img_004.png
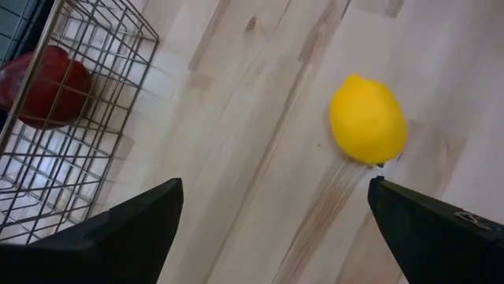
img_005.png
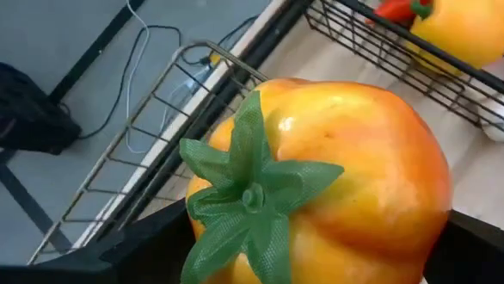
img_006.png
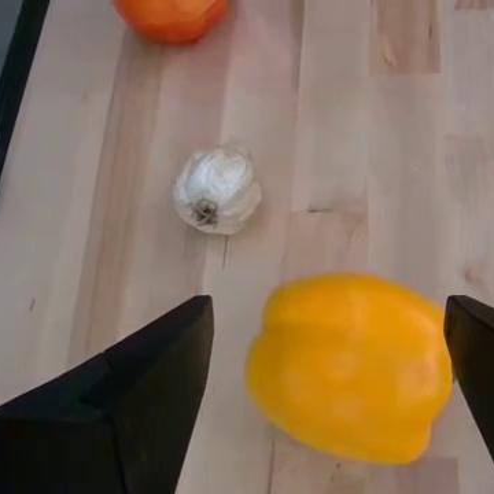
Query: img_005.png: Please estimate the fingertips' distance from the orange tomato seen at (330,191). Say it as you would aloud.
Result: two inches
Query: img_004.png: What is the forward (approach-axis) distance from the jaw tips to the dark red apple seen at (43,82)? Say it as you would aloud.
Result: six inches
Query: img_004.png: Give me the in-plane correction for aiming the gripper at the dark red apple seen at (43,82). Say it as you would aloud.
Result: left: nine inches / up: one inch
